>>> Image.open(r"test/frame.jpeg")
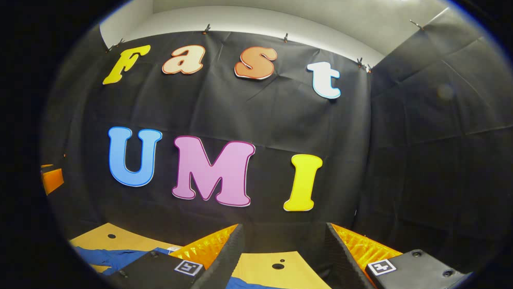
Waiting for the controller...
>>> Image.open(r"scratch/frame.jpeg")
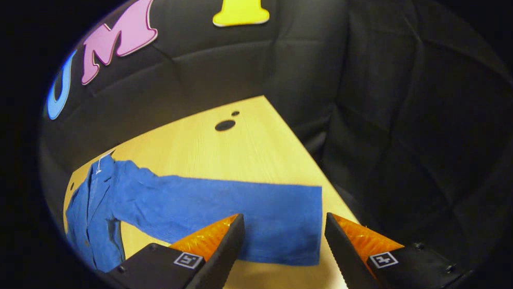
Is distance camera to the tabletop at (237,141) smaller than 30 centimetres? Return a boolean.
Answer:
false
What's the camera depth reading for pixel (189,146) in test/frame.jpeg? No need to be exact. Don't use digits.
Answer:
seventy centimetres
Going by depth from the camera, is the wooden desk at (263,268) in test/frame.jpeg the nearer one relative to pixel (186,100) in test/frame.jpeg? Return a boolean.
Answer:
true
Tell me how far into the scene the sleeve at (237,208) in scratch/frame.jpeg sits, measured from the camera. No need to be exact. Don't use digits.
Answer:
twenty-two centimetres
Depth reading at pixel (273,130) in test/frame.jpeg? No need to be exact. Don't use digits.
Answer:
seventy-four centimetres
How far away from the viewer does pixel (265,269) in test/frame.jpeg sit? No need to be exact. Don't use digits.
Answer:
fifty-four centimetres
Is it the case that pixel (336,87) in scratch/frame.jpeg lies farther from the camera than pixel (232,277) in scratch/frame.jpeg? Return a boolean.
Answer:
true
